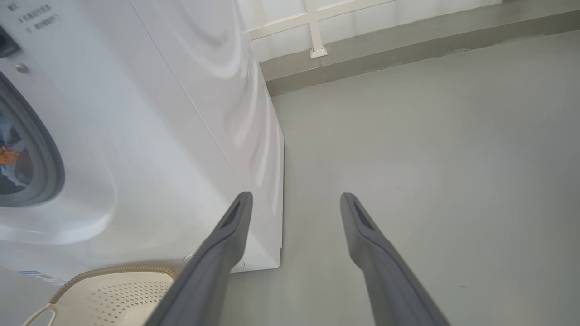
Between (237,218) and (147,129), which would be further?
(147,129)

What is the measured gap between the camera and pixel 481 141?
1.803 feet

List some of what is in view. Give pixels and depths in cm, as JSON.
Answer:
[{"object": "gasket", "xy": [50, 159], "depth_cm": 24.9}, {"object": "washing machine", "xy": [158, 136], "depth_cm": 20.4}]

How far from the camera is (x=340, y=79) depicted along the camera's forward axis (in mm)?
957

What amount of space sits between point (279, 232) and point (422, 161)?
1.324 ft

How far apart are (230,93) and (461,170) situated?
0.536 m

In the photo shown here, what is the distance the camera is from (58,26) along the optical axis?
138 mm

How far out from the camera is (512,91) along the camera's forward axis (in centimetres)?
63.5

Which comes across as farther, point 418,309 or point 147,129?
point 147,129

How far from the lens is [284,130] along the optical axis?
2.658 feet

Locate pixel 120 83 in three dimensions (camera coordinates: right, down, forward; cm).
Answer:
(-13.2, -7.6, 16.8)

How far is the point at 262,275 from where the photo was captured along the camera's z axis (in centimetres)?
47.3

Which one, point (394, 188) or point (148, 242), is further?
point (394, 188)

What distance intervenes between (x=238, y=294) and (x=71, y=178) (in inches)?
13.77

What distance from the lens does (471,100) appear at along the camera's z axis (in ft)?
2.160

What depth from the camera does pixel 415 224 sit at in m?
0.459

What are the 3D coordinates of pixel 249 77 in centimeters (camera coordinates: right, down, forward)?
(-8.6, -22.6, 47.9)

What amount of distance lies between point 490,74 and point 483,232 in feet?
2.092
